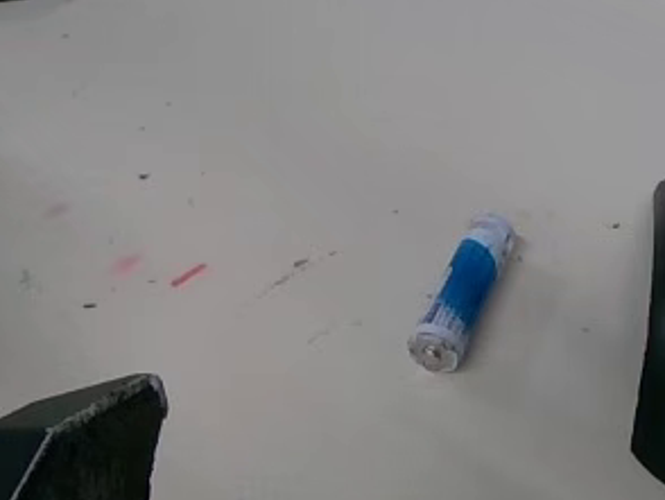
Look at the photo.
Q: Length of the straight line joining point (130, 455) and point (523, 197), in centimeters? Use a full sentence.
A: Point (130, 455) and point (523, 197) are 20.0 centimeters apart.
Q: Length of the straight line joining point (381, 476) and point (301, 408), in centimeters? Use a full sentence.
A: Point (381, 476) and point (301, 408) are 2.8 centimeters apart.
Q: Length of the straight line joining point (618, 378) and point (317, 430), in centimeters? Use a full sentence.
A: Point (618, 378) and point (317, 430) are 7.8 centimeters apart.
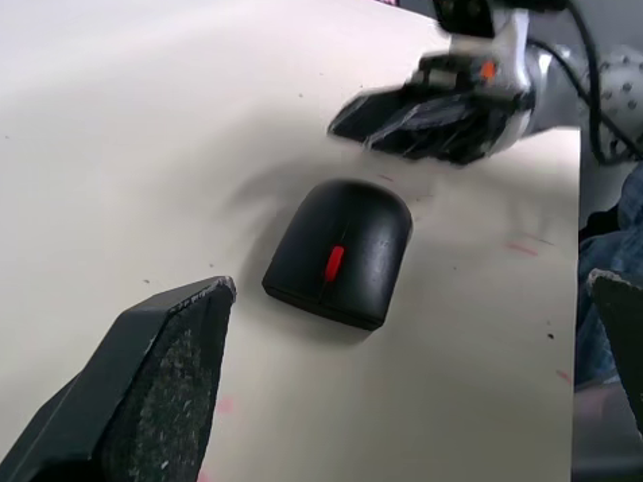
Q: Length of the straight line joining point (527, 272) and point (605, 74), in centimeters? Use a full sentence.
A: Point (527, 272) and point (605, 74) are 13.7 centimeters apart.
Q: Length of the straight line joining point (247, 354) and point (542, 97), in centimeters? Use a full sentence.
A: Point (247, 354) and point (542, 97) are 23.5 centimeters apart.
Q: Length of the straight line joining point (287, 346) and point (326, 453), in centimeters? Use a full sentence.
A: Point (287, 346) and point (326, 453) are 5.1 centimeters apart.
